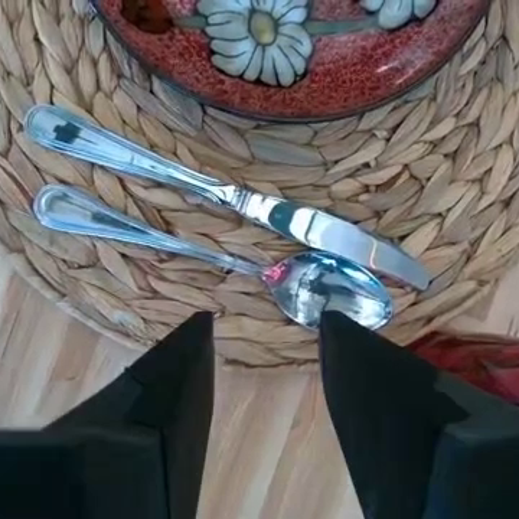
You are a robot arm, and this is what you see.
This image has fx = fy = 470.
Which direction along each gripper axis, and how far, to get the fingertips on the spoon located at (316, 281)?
right: 32 mm, down: 30 mm, forward: 104 mm
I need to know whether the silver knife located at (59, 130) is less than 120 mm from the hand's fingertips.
no
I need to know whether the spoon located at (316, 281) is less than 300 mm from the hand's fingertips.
yes
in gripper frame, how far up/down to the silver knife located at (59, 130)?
up: 35 mm
